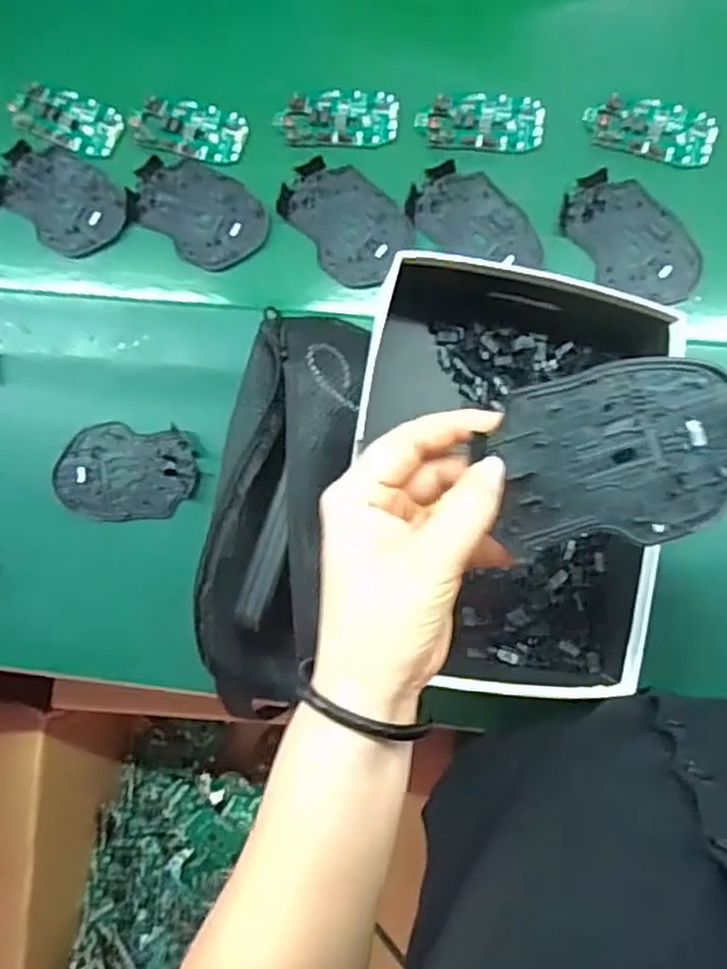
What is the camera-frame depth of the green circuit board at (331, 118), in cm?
59.1
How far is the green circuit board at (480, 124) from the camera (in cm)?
58.0
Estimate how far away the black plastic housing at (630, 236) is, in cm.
56.3
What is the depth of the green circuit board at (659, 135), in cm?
56.8
